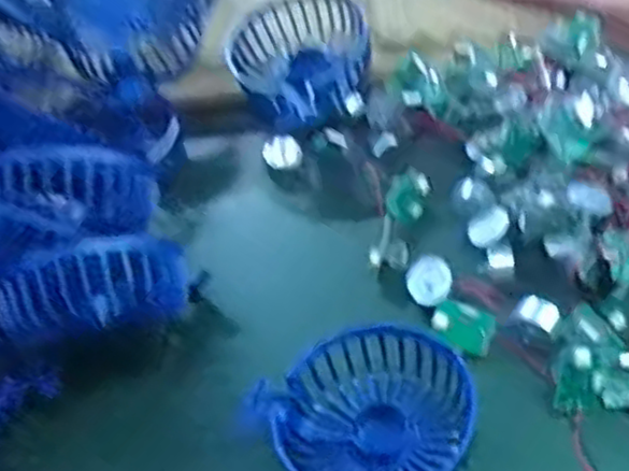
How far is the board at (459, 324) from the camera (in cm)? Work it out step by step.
Edges: (432, 314), (492, 340)
Actual span ≈ 3.2 cm
Span in the image = √((492 − 432)² + (340 − 314)²) = 65 px
Focal length ≈ 790 px
Distance = focal length × actual span ÷ span in the image = 790 × 3.2 ÷ 65 = 38.9 cm
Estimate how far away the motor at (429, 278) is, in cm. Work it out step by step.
Edges: (429, 254), (429, 307)
Actual span ≈ 2.8 cm
Span in the image = 307 − 254 = 53 px
Distance = focal length × actual span ÷ span in the image = 790 × 2.8 ÷ 53 = 41.7 cm
